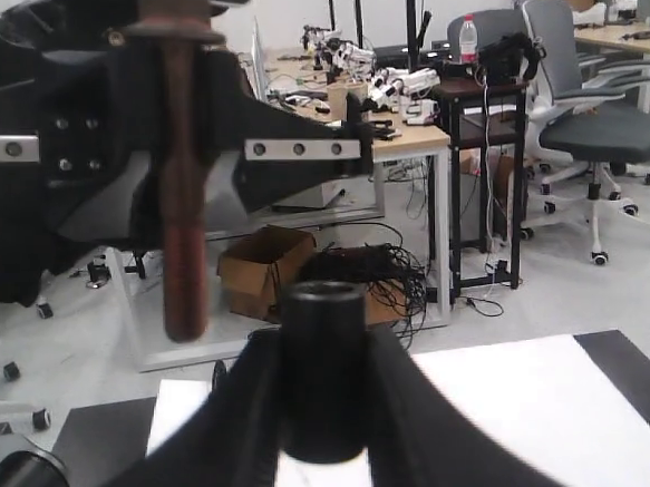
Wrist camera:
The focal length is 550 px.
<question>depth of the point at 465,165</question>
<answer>The depth is 239.3 cm.</answer>
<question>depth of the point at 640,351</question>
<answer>The depth is 77.3 cm.</answer>
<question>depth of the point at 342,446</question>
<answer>The depth is 10.8 cm.</answer>
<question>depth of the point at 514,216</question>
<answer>The depth is 227.4 cm.</answer>
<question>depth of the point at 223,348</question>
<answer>The depth is 209.5 cm.</answer>
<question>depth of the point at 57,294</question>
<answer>The depth is 268.7 cm.</answer>
